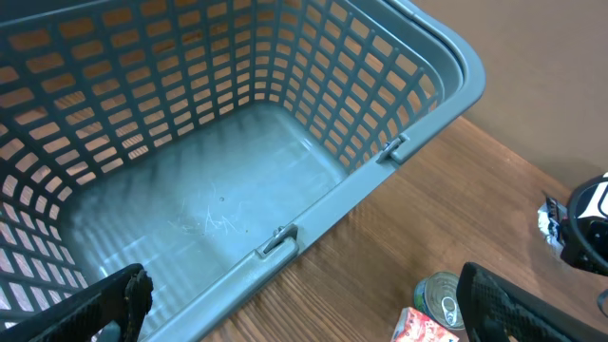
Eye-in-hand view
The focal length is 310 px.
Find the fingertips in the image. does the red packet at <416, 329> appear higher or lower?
lower
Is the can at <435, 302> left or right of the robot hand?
right
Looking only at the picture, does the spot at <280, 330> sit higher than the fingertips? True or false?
false
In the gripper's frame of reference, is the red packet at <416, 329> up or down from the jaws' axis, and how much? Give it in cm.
27.8 centimetres down
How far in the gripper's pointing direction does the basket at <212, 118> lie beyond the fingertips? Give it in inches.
15.5 inches
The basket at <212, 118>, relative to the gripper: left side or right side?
left
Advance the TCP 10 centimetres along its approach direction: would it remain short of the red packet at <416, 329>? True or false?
true
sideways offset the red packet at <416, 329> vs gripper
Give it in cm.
14.3 centimetres to the right
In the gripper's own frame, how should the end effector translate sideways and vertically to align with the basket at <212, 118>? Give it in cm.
14.3 centimetres to the left, 6.3 centimetres down
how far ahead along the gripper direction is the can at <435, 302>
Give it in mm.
221 millimetres
